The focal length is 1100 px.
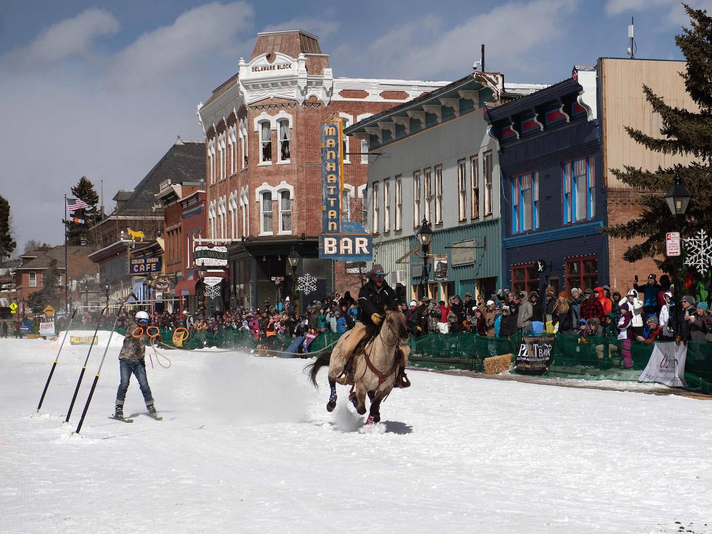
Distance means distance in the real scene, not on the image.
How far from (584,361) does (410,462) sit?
1158cm

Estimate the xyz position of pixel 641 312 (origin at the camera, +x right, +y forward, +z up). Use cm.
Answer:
(604, 2305, -95)

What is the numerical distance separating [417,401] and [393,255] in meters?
26.2

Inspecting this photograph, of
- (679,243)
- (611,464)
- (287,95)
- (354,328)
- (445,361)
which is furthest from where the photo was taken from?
(287,95)

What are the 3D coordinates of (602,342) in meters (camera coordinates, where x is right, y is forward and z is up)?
(4.97, 22.04, -1.52)

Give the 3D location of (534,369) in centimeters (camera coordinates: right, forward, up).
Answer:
(396, 2427, -227)

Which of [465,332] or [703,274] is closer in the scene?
[703,274]

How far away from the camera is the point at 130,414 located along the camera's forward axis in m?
18.5

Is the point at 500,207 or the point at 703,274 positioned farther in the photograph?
the point at 500,207

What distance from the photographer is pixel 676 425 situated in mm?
14725

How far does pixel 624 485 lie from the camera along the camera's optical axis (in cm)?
1028

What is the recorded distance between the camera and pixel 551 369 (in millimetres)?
23891

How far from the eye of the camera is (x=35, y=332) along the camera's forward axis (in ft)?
229

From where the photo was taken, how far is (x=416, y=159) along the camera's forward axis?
42.6 m

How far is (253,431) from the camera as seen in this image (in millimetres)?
15086

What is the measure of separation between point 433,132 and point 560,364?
19.0 metres

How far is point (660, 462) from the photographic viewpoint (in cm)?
1169

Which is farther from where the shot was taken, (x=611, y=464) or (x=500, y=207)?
(x=500, y=207)

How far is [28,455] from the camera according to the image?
12.8m

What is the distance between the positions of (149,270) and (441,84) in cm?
3084

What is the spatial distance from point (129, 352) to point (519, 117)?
2048 centimetres

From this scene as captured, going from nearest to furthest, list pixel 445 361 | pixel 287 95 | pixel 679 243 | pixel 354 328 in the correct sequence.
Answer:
pixel 354 328, pixel 679 243, pixel 445 361, pixel 287 95

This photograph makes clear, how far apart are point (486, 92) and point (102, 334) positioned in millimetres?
23322
